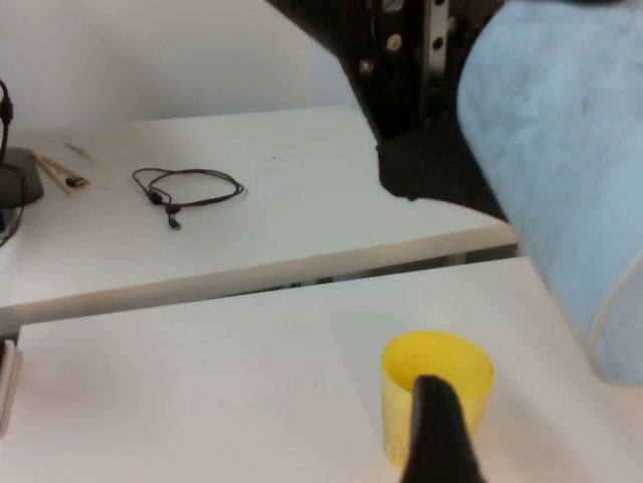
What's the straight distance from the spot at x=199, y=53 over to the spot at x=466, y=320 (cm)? The real-world distance between the spot at x=199, y=53 and the spot at x=466, y=320 is approximately 93.6 cm.
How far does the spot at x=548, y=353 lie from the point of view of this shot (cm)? The spot at x=548, y=353 has a depth from the camera of 58.0 cm.
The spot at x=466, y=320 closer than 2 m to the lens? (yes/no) yes
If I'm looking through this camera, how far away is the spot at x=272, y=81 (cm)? The spot at x=272, y=81 appears at a camera distance of 139.2 cm.
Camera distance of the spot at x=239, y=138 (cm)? From the lens, the spot at x=239, y=138 is about 113.4 cm away.
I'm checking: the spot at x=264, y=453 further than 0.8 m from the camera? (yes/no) no
